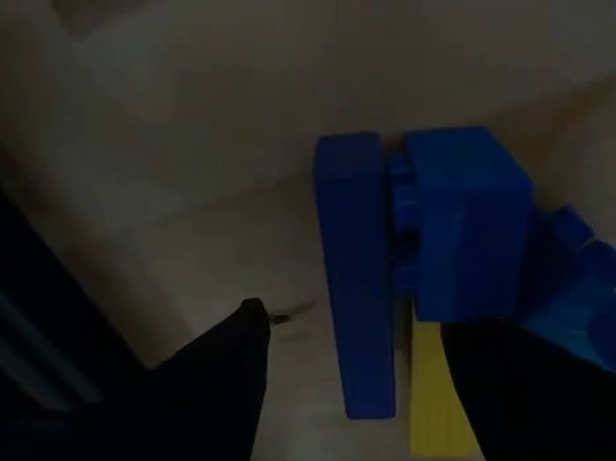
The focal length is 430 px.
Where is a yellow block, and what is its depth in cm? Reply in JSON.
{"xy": [442, 433], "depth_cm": 13.8}
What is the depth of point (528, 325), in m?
0.090
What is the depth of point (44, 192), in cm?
12.1
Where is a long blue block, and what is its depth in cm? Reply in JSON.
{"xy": [350, 169], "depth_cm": 8.7}
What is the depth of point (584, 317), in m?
0.088
